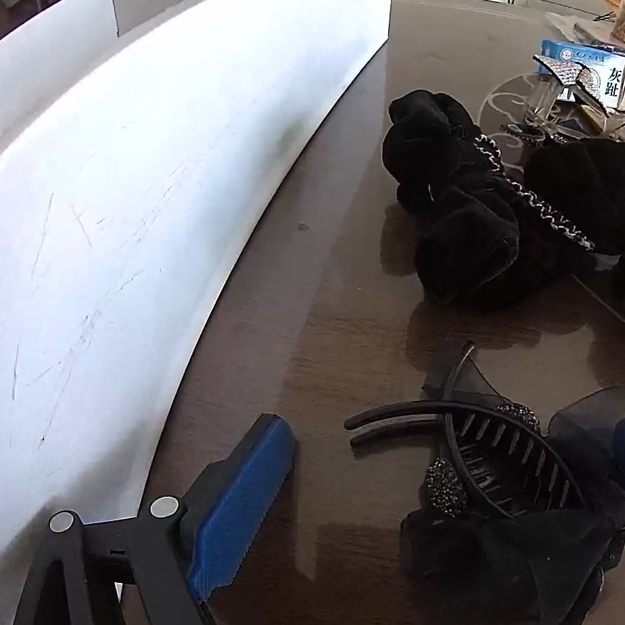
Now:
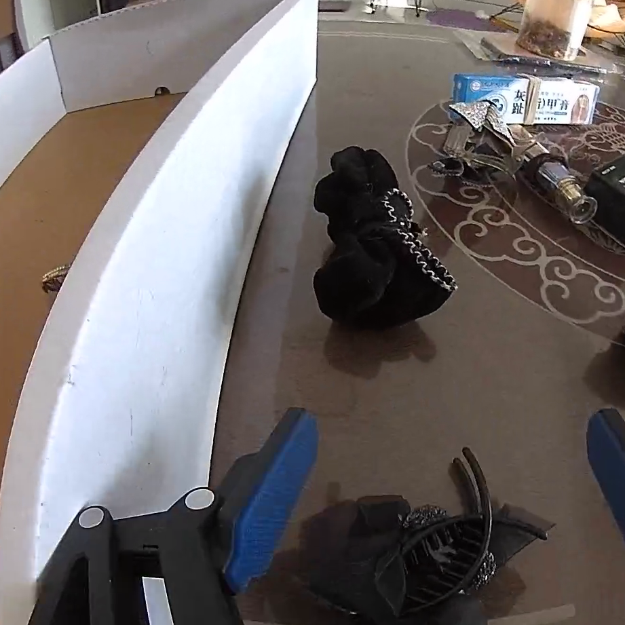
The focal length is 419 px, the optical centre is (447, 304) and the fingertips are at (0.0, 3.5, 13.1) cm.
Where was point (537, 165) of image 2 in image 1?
out of view
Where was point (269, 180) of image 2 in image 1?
[309, 124]
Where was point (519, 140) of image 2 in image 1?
[612, 120]
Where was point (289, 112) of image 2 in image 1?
[348, 63]
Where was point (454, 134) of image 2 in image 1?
[536, 91]
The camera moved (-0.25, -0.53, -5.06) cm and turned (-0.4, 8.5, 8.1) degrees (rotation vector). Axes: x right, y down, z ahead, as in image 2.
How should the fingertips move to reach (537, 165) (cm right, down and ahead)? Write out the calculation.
Match in image 1: out of view, so can't triangulate
Estimated depth: about 27.1 cm
Right of the camera: about 6.1 cm
Down from the camera: about -9.5 cm
Offset = (right, down, depth) - fingertips = (6.1, -9.5, 27.1) - (0.0, 3.5, 13.1) = (6.1, -13.0, 14.0) cm
If I closed now, would that point be between the fingertips? no
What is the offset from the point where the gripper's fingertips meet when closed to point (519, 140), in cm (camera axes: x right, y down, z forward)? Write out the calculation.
Match in image 1: (612, 120)
Lens distortion: too large to triangulate
Estimated depth: about 24.6 cm
Right of the camera: about 4.5 cm
Down from the camera: about -10.3 cm
Offset = (right, down, depth) - fingertips = (4.5, -10.3, 24.6) - (0.0, 3.5, 13.1) = (4.5, -13.8, 11.5) cm
If I closed now, would that point be between the fingertips? no
